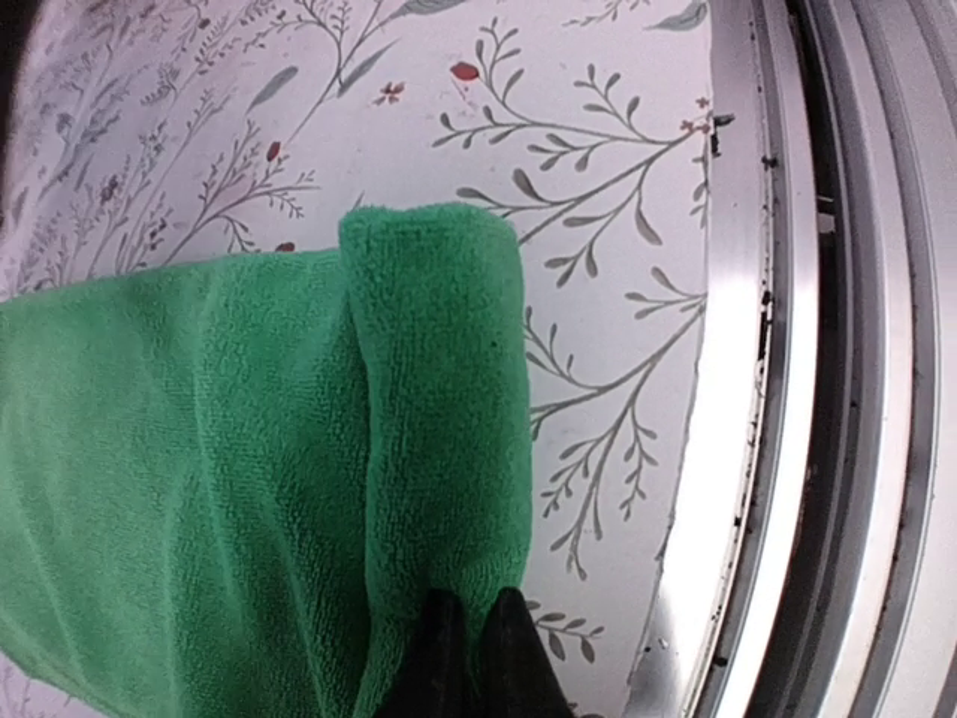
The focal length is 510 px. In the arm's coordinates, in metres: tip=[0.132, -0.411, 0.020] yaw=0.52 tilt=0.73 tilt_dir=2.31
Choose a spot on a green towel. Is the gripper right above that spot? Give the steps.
Green towel: at (260, 448)
Going straight down, the gripper lands at: (475, 609)
Gap right in the image ≈ -0.055 m
Gap up in the image ≈ 0.034 m
Image right, in the arm's axes = (cos(yaw), sin(yaw)) = (cos(0.52), sin(0.52)) = (0.868, 0.497)
Image up, in the arm's axes = (-sin(yaw), cos(yaw)) = (-0.497, 0.868)
Move = gap right × image right + gap up × image up = -0.055 × (0.868, 0.497) + 0.034 × (-0.497, 0.868) = (-0.065, 0.002) m
Target = tip + move = (0.132, -0.411) + (-0.065, 0.002) = (0.067, -0.409) m
Distance to move = √((-0.065)² + 0.002²) = 0.065 m
Lined up (within 0.02 m)? 0.065 ≥ 0.02, so no
